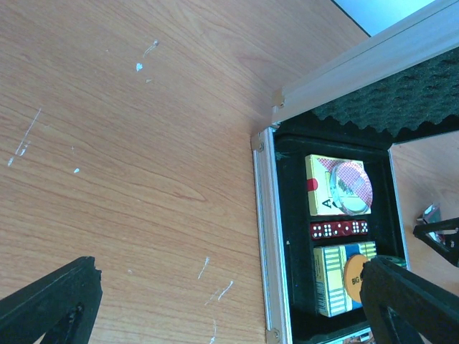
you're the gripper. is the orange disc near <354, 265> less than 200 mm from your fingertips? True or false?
False

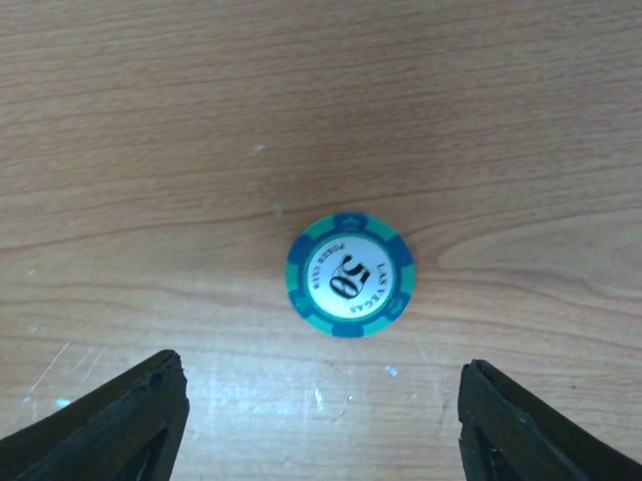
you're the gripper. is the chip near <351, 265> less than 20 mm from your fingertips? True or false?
False

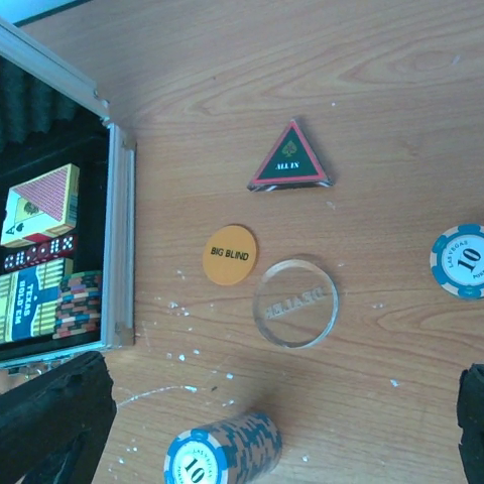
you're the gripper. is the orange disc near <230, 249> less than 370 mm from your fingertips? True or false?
True

